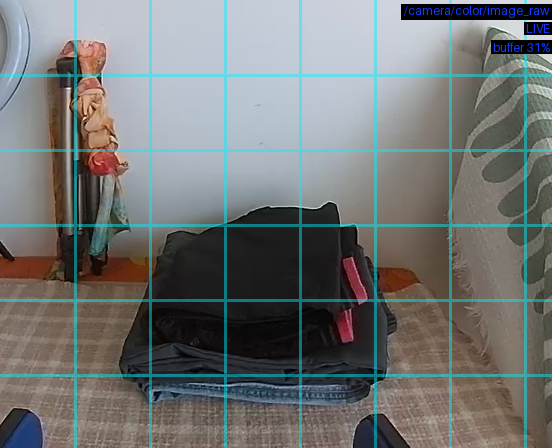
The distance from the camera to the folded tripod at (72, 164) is 476 mm.
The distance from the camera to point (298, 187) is 610 mm.
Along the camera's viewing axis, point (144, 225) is 595 mm out.
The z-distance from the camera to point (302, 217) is 516 mm.
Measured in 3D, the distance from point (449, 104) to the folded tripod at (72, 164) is 546 mm.
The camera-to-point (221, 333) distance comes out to 346 mm.
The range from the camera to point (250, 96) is 550 mm.
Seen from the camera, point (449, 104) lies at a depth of 592 mm.
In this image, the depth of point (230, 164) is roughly 583 mm.
